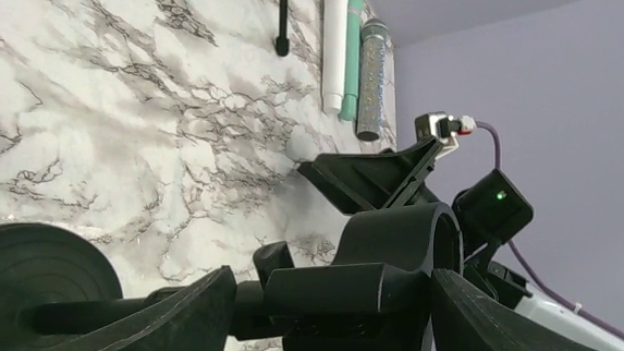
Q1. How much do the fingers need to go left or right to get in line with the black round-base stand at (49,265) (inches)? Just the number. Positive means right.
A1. -6.7

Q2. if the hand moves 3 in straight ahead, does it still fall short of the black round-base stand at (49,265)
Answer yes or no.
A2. No.

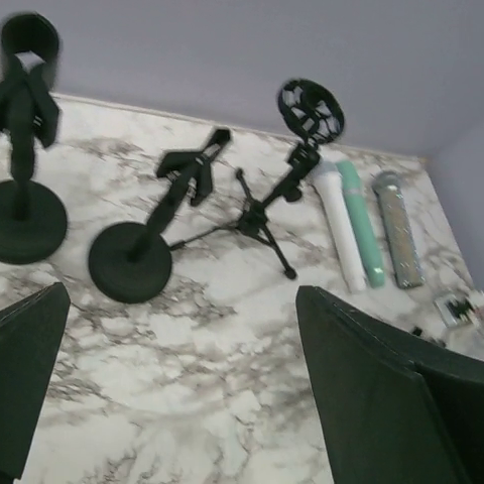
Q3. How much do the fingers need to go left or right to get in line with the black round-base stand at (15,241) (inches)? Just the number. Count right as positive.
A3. -8.1

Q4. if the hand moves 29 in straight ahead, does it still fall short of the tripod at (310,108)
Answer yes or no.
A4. No.

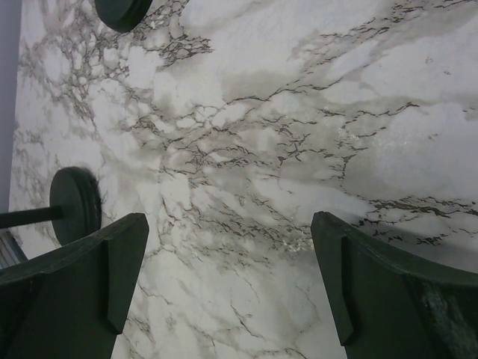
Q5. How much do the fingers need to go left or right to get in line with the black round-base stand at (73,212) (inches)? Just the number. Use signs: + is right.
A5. -7.6

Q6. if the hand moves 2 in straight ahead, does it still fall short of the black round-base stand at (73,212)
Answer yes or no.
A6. Yes.

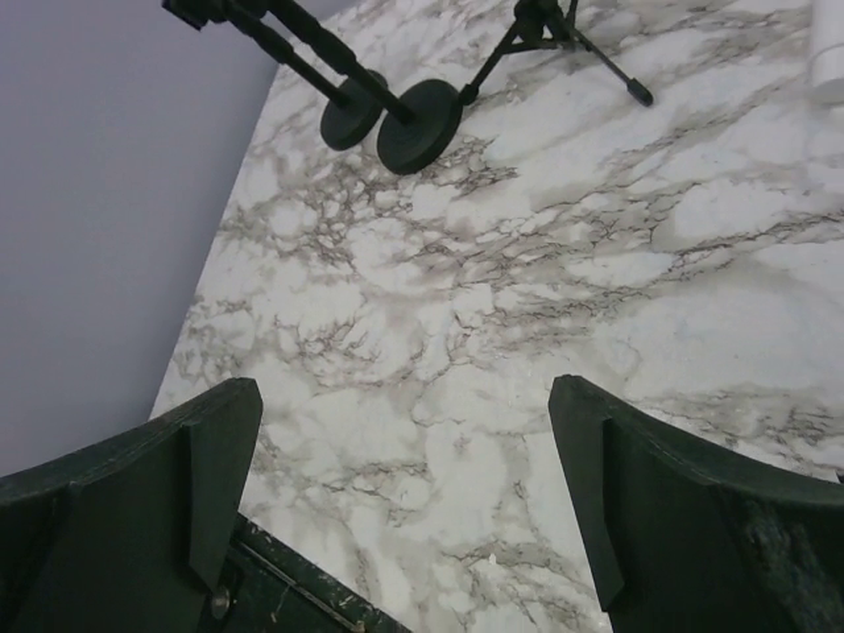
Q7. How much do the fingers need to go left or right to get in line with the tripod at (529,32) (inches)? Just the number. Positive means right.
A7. 3.7

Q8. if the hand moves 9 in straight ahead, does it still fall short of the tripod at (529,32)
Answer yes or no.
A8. Yes.

